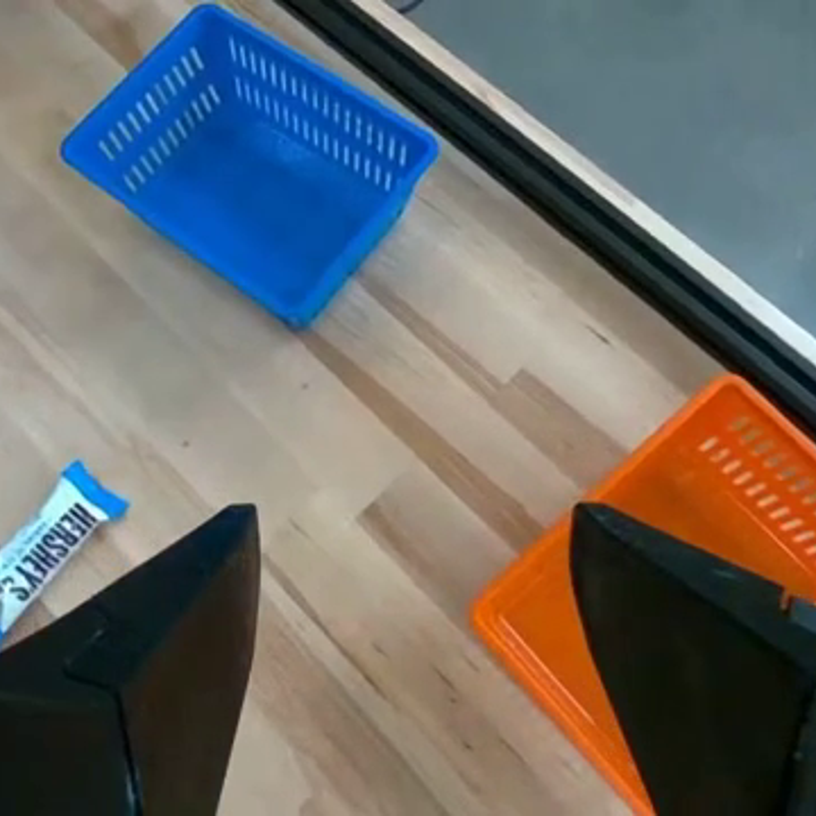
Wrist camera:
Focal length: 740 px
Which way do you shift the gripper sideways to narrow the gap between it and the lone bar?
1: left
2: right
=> 1
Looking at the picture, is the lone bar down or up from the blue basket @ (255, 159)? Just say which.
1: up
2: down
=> 2
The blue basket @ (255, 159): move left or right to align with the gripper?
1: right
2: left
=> 1
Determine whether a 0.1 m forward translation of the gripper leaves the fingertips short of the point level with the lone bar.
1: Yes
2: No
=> 1
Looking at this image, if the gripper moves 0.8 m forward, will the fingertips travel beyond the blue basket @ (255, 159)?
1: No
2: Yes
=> 2
